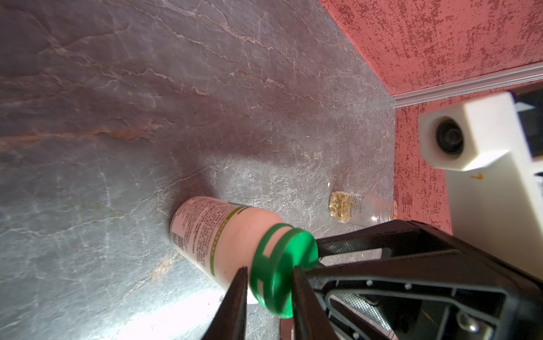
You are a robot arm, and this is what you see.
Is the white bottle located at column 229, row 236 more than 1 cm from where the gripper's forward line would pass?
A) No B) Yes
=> B
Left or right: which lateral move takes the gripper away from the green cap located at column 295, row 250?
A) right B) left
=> B
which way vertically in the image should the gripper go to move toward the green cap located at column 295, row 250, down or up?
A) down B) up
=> B
